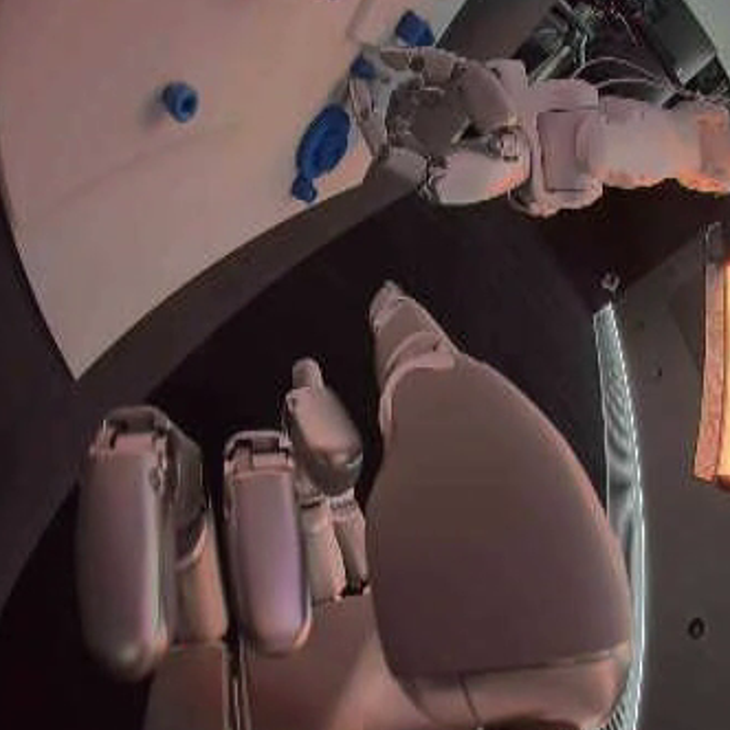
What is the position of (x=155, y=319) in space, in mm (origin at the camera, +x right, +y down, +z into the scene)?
(-170, -34, 209)

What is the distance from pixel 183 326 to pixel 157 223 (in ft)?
0.38

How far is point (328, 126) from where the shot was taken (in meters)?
0.22

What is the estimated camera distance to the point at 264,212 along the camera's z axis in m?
0.25

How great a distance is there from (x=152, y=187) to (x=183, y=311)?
12.3 centimetres

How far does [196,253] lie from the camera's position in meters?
0.20

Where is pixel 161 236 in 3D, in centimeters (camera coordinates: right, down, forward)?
(-12.8, -6.8, 16.0)

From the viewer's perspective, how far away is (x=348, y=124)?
23.9 cm

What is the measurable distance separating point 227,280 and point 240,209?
0.08 meters

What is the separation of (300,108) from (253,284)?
0.18m

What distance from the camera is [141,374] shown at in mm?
221

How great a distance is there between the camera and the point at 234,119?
0.499 feet

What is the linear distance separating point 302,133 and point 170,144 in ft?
0.39

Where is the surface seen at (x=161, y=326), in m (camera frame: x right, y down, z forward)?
(-0.172, -0.031, 0.220)

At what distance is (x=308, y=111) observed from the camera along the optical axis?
0.20 metres

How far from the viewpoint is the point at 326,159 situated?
24.4cm

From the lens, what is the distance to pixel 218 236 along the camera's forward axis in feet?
0.70
